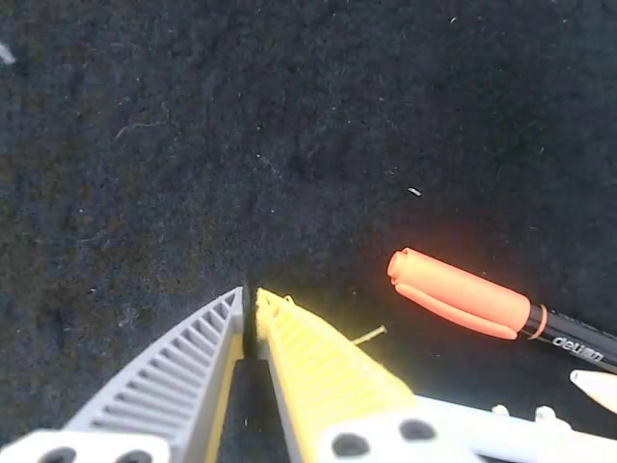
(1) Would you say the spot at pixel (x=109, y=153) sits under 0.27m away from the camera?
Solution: yes
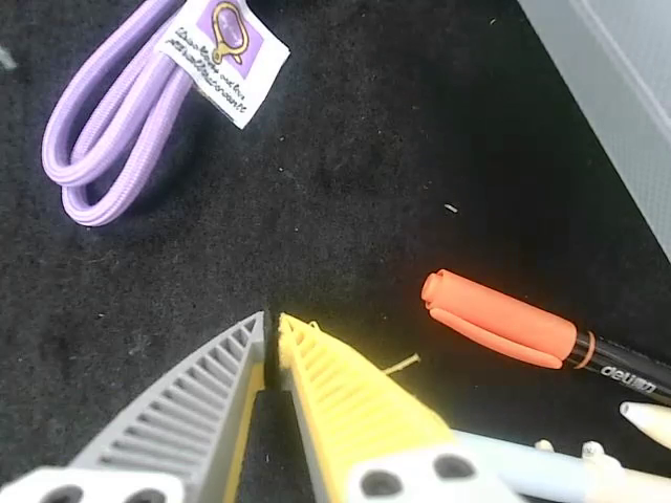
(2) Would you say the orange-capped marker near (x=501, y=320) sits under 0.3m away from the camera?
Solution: yes
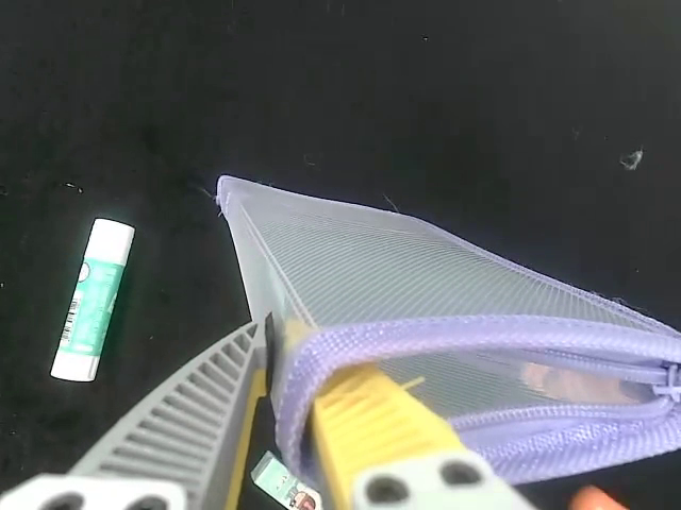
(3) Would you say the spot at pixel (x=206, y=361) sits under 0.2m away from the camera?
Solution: yes
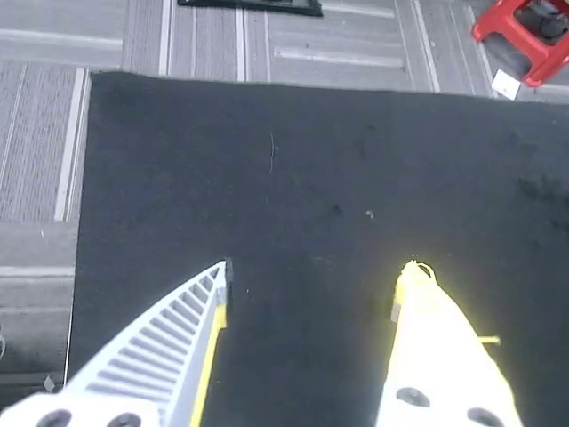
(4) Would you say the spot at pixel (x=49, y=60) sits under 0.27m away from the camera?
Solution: no
